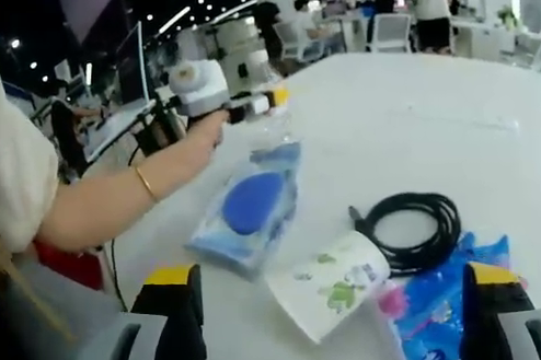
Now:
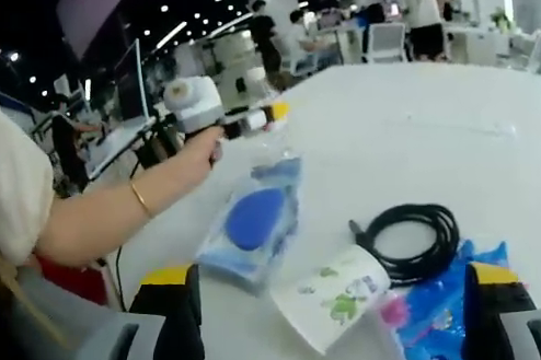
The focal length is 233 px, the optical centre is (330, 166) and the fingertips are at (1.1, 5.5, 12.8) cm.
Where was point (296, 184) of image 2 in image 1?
[295, 168]
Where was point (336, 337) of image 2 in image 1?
[333, 326]
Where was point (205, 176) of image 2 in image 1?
[209, 160]
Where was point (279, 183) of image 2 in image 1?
[278, 167]
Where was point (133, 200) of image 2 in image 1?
[138, 185]
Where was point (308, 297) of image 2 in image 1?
[304, 283]
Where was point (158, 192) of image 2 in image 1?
[164, 176]
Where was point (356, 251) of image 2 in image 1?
[355, 237]
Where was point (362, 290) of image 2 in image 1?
[361, 278]
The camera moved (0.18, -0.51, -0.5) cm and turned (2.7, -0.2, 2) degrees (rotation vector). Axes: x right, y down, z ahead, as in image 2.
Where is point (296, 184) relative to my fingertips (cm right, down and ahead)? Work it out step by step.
Same point in image 1: (295, 168)
Lens distortion: small
Without the rotation = (295, 168) rotated by (-2.7, 0.2, -2) degrees = (296, 180)
Parallax in y = 180 - 184 = -4 px, too small to triangulate
Depth by eye: about 34.3 cm
Right of the camera = (x - centre x) * depth / focal length = (296 - 330) * 34.3 / 233 = -5.0 cm
Down from the camera = (y - centre y) * depth / focal length = (184 - 166) * 34.3 / 233 = 2.6 cm
Offset = (right, down, depth) - fingertips = (-5.0, 2.6, 34.3) - (1.1, 5.5, 12.8) = (-6.1, -2.9, 21.5) cm
Would the fingertips close on that exact spot? no
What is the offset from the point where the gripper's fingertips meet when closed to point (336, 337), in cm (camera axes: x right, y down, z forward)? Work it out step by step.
Same point in image 1: (333, 326)
Lens distortion: too large to triangulate
Depth by eye: about 13.5 cm
Right of the camera: about 0.5 cm
Down from the camera: about 12.4 cm
Offset = (right, down, depth) - fingertips = (0.5, 12.4, 13.5) - (1.1, 5.5, 12.8) = (-0.6, 6.9, 0.7) cm
Would the fingertips close on that exact spot? no
